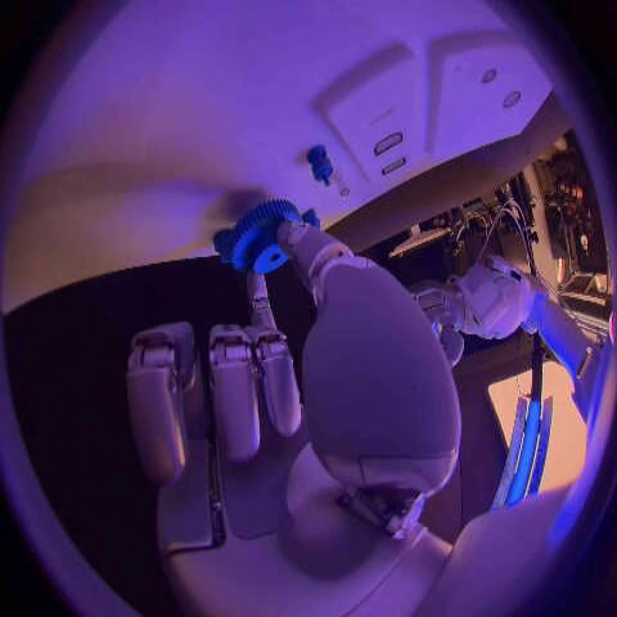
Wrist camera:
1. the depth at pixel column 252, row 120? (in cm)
6.2
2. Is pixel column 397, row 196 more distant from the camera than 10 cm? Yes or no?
Yes
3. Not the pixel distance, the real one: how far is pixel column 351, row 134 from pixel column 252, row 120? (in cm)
6.0
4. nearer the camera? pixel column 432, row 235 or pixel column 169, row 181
pixel column 169, row 181
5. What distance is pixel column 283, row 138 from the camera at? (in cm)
8.0
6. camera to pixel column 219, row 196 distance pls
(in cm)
10.2
